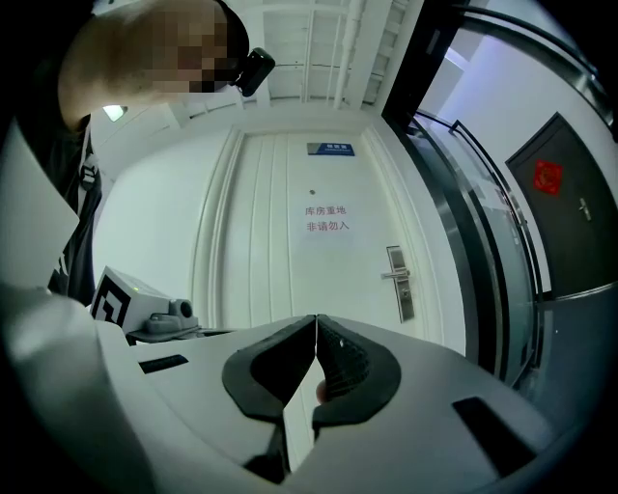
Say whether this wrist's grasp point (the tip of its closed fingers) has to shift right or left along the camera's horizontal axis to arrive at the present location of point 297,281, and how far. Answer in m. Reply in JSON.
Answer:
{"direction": "left", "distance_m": 0.042}

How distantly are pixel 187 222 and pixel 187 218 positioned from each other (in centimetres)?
2.1

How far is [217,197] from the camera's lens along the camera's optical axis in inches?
22.88

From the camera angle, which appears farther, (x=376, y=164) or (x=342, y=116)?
(x=342, y=116)

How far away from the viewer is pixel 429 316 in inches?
18.19

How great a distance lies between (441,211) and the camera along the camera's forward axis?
0.614 m

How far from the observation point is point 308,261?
55.4 cm

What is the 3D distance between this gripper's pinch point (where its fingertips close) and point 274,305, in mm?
442

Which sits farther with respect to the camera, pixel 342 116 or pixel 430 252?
pixel 342 116

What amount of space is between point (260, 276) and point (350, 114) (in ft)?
4.206

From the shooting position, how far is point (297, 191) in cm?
65.1

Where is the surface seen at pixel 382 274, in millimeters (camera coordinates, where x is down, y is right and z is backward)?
(119, 292, -554)

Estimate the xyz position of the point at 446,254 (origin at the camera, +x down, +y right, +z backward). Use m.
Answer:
(0.044, 0.658, -0.558)

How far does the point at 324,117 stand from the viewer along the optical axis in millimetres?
836

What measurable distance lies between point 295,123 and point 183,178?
29.65 inches

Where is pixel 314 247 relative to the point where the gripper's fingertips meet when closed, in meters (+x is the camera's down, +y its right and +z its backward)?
(-0.044, 0.020, -0.467)

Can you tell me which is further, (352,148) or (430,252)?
(352,148)

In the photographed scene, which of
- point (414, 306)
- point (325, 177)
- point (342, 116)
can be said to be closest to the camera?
point (414, 306)

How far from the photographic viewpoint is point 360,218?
0.625 metres

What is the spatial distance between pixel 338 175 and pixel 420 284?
63.5 cm

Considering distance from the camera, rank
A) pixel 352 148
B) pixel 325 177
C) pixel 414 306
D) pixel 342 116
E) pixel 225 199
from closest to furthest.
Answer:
pixel 414 306
pixel 225 199
pixel 325 177
pixel 352 148
pixel 342 116

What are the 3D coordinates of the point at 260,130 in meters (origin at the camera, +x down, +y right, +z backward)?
(-0.723, -0.321, -0.753)

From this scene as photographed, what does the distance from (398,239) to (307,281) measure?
444 millimetres

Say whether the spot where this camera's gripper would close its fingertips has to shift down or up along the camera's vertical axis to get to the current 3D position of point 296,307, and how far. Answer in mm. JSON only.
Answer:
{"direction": "down", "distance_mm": 171}

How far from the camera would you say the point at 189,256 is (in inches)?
19.67

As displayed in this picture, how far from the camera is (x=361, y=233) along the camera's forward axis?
0.603 m

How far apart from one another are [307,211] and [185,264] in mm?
563
